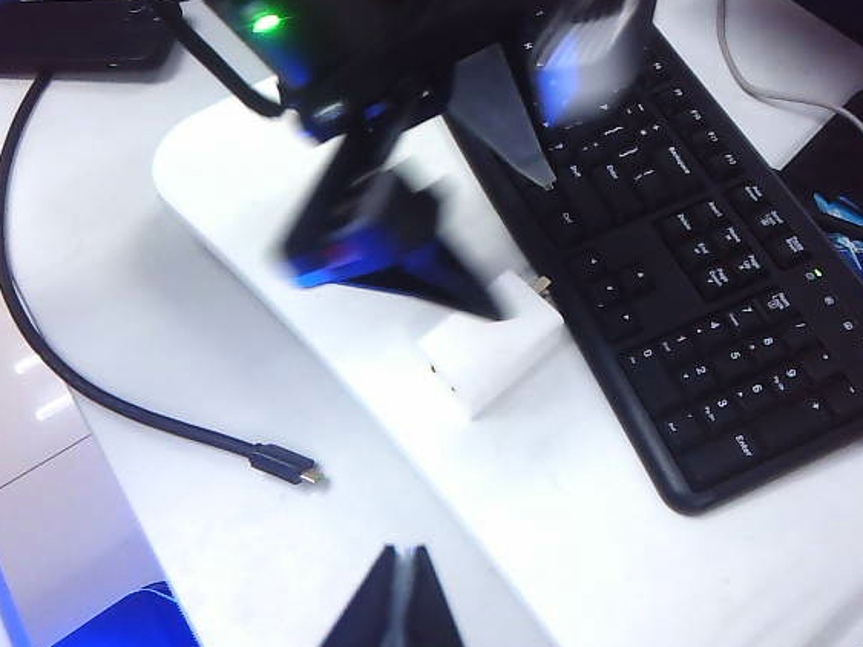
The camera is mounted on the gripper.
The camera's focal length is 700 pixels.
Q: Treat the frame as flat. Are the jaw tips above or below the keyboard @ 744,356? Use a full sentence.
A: In the frame, the jaw tips are below the keyboard @ 744,356.
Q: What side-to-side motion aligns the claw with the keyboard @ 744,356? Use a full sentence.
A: Measured sideways from the fingers, the position of the keyboard @ 744,356 is 14.5 cm right.
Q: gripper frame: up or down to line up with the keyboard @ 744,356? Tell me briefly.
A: Shift down.
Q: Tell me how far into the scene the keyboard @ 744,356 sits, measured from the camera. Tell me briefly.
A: The keyboard @ 744,356 lies at roughly 35.6 cm from the camera.
